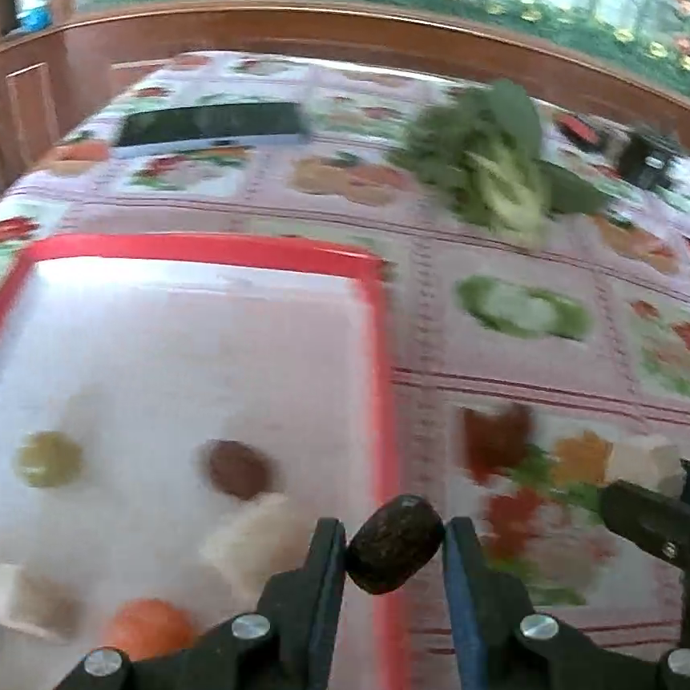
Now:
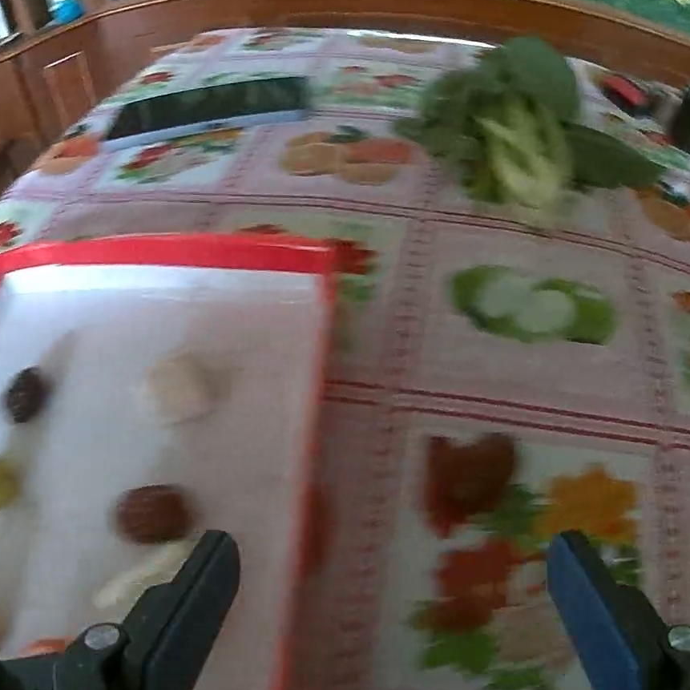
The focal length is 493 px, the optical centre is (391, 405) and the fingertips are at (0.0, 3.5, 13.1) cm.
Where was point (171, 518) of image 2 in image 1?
[255, 478]
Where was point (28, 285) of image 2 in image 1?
[61, 275]
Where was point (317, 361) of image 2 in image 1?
[371, 347]
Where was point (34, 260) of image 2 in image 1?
[71, 249]
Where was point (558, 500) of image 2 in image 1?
[563, 457]
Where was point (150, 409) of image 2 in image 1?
[211, 386]
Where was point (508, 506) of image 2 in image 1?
[527, 462]
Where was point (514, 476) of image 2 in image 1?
[529, 440]
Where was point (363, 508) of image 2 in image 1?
[414, 466]
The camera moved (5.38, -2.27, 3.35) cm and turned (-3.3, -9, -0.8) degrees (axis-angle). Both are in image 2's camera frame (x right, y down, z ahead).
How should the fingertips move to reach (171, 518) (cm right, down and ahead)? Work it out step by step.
Match in image 1: (255, 478)
Lens distortion: too large to triangulate
Estimated depth ≈ 15.5 cm
Right of the camera ≈ -7.6 cm
Down from the camera ≈ 3.9 cm
From the fingertips = (right, down, depth) - fingertips = (-7.6, 3.9, 15.5) - (0.0, 3.5, 13.1) = (-7.6, 0.4, 2.4) cm
Between the fingers? no
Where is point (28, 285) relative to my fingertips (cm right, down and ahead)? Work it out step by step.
Match in image 1: (61, 275)
Lens distortion: too large to triangulate
Estimated depth ≈ 21.5 cm
Right of the camera ≈ -20.3 cm
Down from the camera ≈ -6.7 cm
From the fingertips = (right, down, depth) - fingertips = (-20.3, -6.7, 21.5) - (0.0, 3.5, 13.1) = (-20.3, -10.2, 8.4) cm
Between the fingers? no
